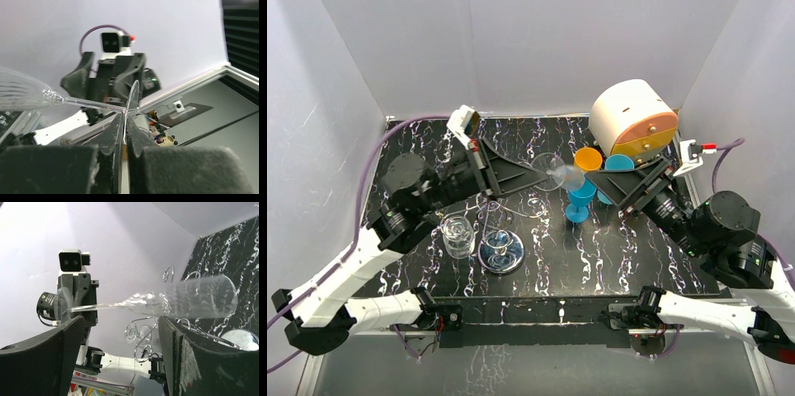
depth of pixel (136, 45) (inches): 25.7
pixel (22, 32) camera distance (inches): 23.3
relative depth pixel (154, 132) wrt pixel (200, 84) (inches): 95.3
